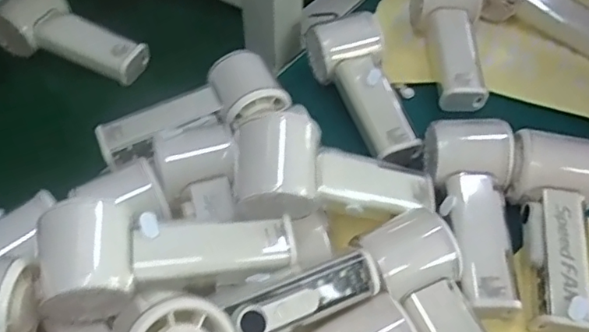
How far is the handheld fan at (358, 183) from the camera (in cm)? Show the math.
Endpoints: (233, 192), (431, 182)
True span ≈ 14.0 cm
Span in the image = √((431 − 233)² + (192 − 182)²) = 198 px
Focal length ≈ 560 px
Depth = focal length × true span / span in the image = 560 × 14.0 / 198 = 39.6 cm
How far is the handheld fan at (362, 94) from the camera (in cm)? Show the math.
Endpoints: (349, 15), (404, 165)
True span ≈ 14.2 cm
Span in the image = √((404 − 349)² + (165 − 15)²) = 160 px
Depth = focal length × true span / span in the image = 560 × 14.2 / 160 = 49.7 cm
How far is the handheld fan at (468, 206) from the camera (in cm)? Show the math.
Endpoints: (472, 119), (481, 317)
True span ≈ 14.6 cm
Span in the image = √((481 − 472)² + (317 − 119)²) = 198 px
Depth = focal length × true span / span in the image = 560 × 14.6 / 198 = 41.3 cm
